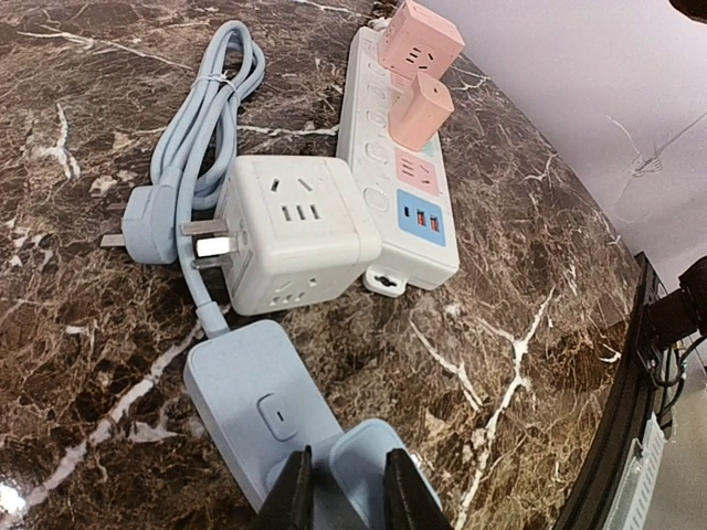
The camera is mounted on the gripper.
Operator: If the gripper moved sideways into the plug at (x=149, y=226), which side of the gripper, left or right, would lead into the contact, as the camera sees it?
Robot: Left
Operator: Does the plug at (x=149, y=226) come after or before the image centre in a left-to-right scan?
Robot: Before
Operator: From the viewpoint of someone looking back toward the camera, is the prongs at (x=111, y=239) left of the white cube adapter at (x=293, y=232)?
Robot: No
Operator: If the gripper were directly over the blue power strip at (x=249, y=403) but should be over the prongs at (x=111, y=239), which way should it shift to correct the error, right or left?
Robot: Left
